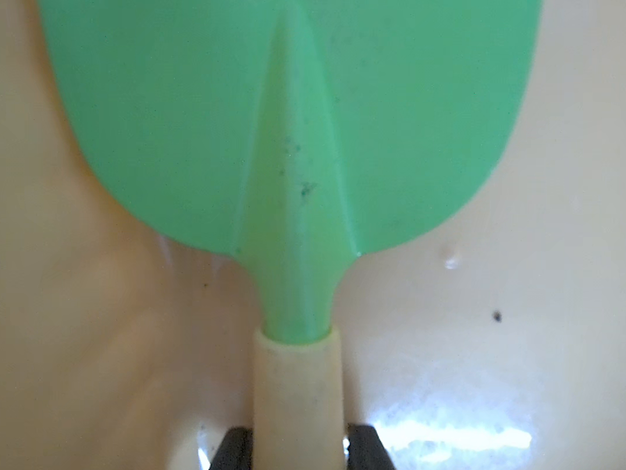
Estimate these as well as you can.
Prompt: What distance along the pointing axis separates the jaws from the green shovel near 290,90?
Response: 0.7 cm

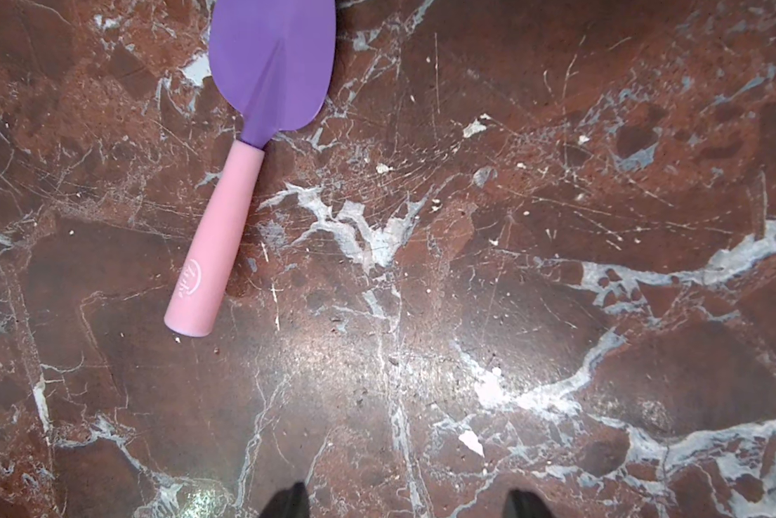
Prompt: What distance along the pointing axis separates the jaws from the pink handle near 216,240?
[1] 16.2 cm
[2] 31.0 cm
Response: 1

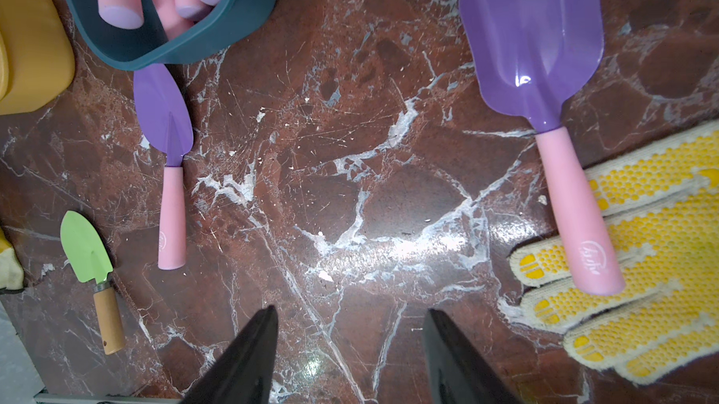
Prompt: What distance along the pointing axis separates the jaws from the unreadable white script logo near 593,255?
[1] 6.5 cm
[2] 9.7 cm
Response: 1

